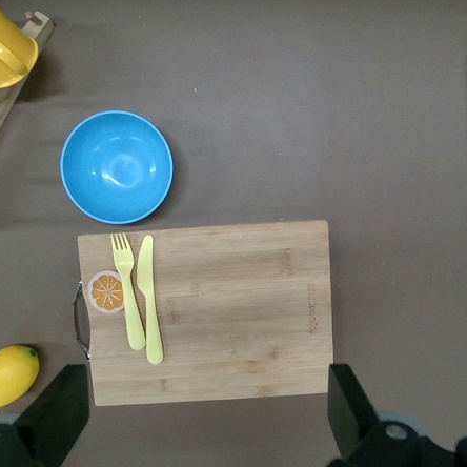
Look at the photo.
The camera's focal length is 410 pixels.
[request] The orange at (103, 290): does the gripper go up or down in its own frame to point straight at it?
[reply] down
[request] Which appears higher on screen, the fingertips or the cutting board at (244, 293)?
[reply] the cutting board at (244, 293)
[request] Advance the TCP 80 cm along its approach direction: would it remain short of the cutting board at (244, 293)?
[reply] no
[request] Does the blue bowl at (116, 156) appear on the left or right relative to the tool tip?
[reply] left
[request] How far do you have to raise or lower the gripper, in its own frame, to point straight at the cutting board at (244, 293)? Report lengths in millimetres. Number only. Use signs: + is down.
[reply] 69
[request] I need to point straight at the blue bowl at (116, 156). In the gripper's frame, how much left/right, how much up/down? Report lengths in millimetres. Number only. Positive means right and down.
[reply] [-142, -111]
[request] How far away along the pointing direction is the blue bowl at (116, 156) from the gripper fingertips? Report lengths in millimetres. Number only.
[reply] 369
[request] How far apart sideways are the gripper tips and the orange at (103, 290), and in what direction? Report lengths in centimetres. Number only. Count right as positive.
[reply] -16.3
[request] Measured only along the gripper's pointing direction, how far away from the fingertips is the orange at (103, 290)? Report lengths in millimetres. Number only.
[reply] 369
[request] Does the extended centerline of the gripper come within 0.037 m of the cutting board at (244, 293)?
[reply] no
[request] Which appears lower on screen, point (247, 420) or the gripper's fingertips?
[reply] point (247, 420)
